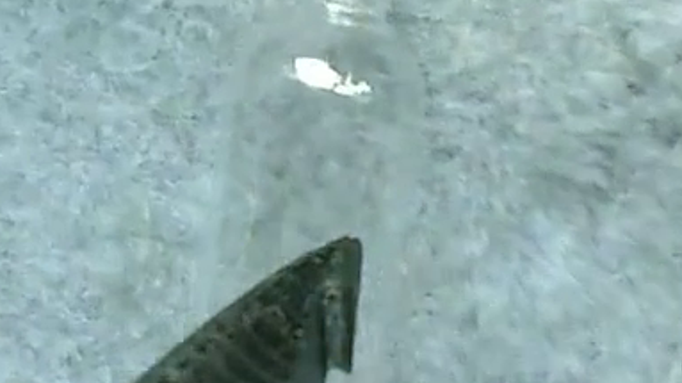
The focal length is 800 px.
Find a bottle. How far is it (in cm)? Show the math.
Position in the image: (326, 118)
Edge pixels: (224, 196), (416, 214)
Size in the image = sqrt((416 - 224)^2 + (214 - 196)^2) = 193 px
Actual size: about 4.9 cm
Depth = focal length * actual size / size in the image = 800 * 4.9 / 193 = 20.3 cm
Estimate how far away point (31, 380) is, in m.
0.21
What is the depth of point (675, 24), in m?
0.18
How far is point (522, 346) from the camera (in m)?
0.19
